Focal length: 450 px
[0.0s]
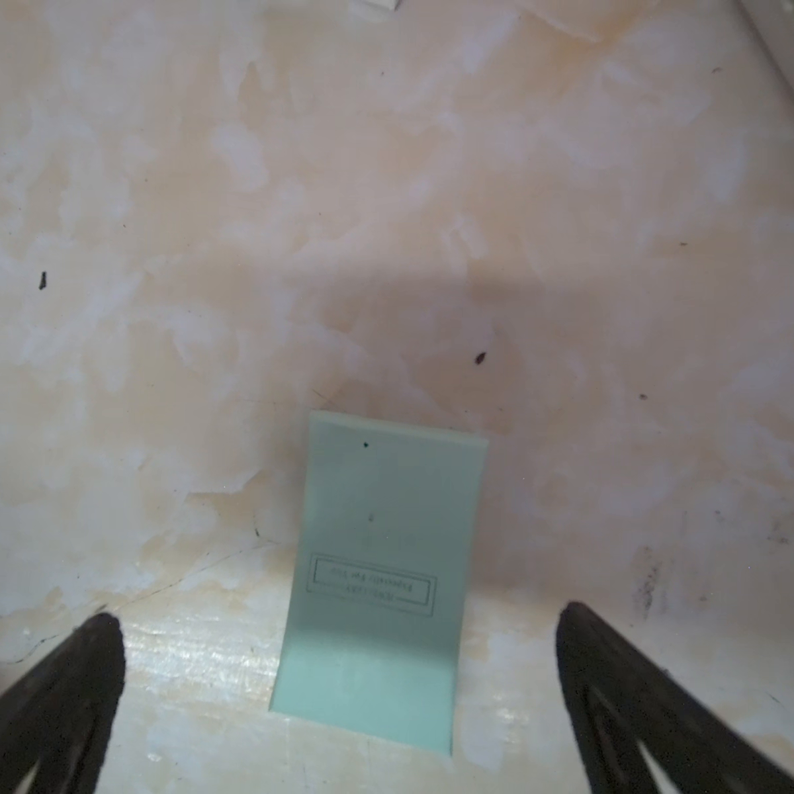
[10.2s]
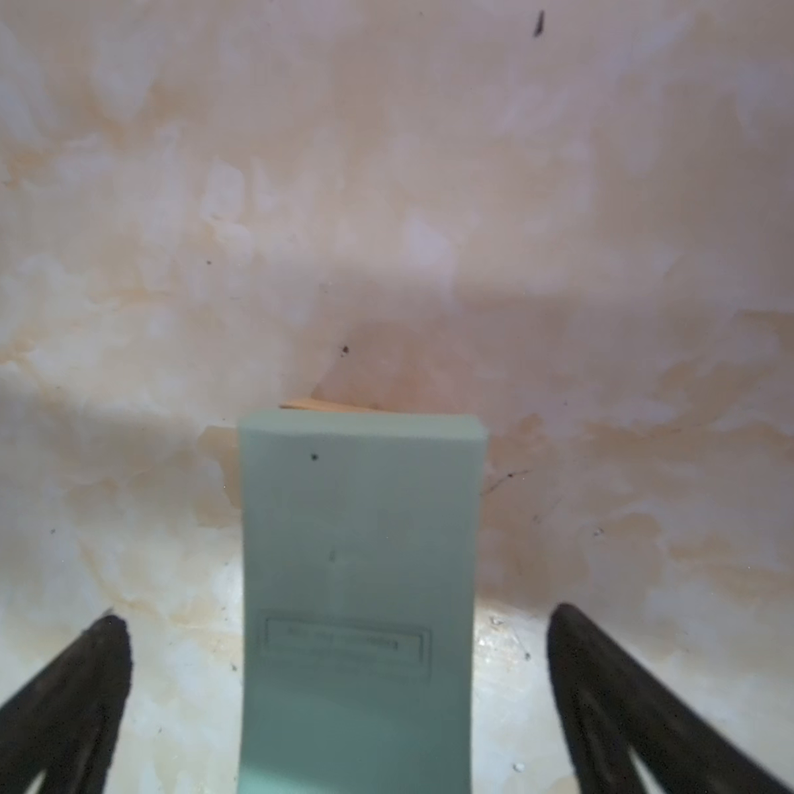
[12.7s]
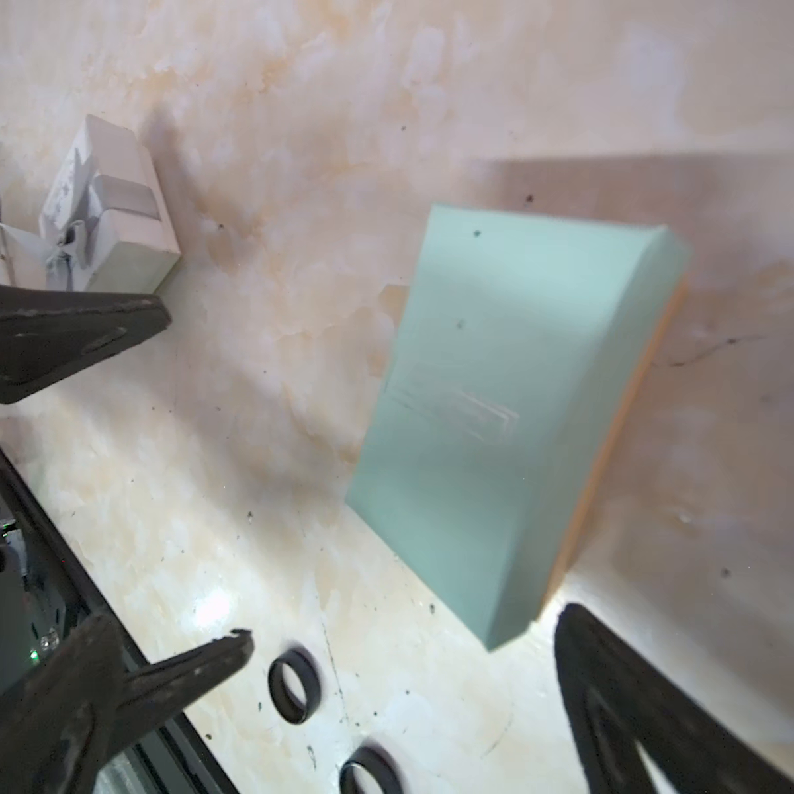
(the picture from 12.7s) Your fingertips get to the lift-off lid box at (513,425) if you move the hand 3 centimetres right, 4 centimetres up and 1 centimetre forward.
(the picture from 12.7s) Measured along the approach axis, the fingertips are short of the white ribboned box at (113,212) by 15 centimetres.
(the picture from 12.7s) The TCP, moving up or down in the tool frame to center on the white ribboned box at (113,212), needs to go 6 centimetres up.
